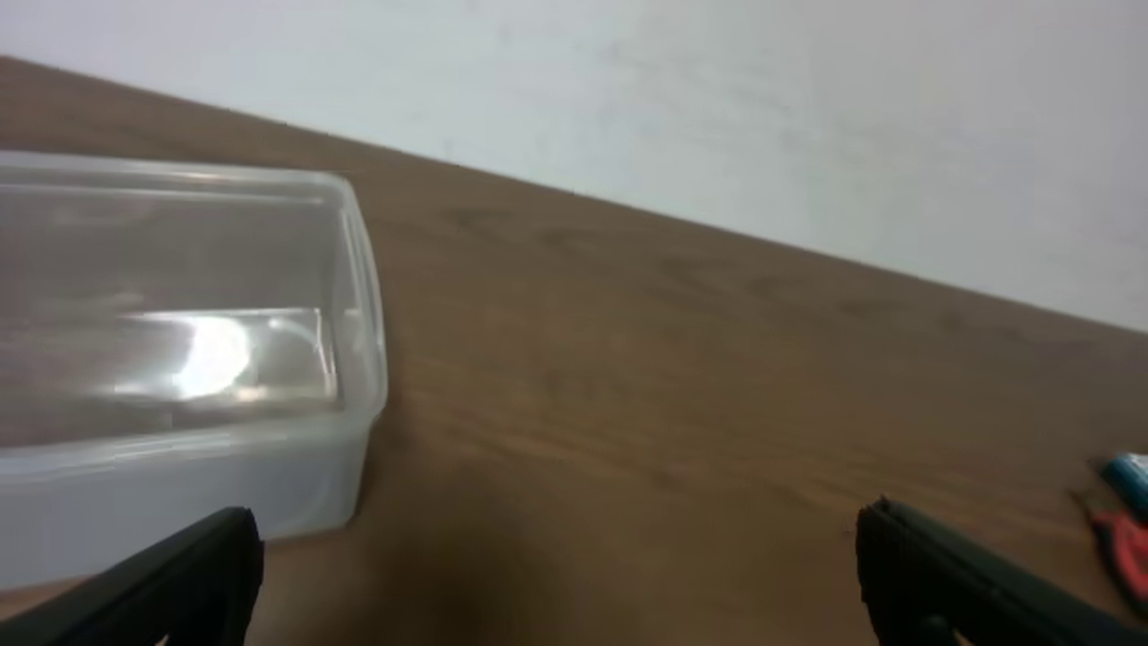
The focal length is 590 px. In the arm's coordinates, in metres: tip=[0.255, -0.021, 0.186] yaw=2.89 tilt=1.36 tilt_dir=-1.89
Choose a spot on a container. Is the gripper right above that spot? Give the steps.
Container: pixel (192, 357)
Where the gripper would land: below the image
Gap right in the image: about -0.173 m
Gap up in the image: about 0.193 m
Image right, in the arm's axes = (cos(yaw), sin(yaw)) = (cos(2.89), sin(2.89)) = (-0.969, 0.249)
Image up, in the arm's axes = (-sin(yaw), cos(yaw)) = (-0.249, -0.969)
Move = gap right * image right + gap up * image up = -0.173 * (-0.969, 0.249) + 0.193 * (-0.249, -0.969) = (0.120, -0.230) m
New position = tip + move = (0.255, -0.021) + (0.120, -0.230) = (0.375, -0.251) m
Length of the move = sqrt(0.120^2 + (-0.230)^2) = 0.259 m
Lined up (within 0.02 m)? 0.259 >= 0.02, so no
